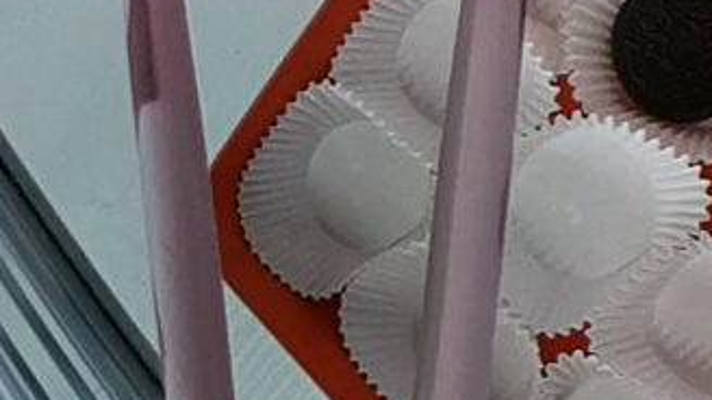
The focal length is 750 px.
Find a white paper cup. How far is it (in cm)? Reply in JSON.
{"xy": [335, 192], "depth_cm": 25.5}
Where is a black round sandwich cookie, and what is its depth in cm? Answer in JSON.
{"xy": [682, 33], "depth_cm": 19.7}
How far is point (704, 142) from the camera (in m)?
0.20
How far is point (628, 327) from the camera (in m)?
0.21
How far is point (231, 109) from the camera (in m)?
0.30
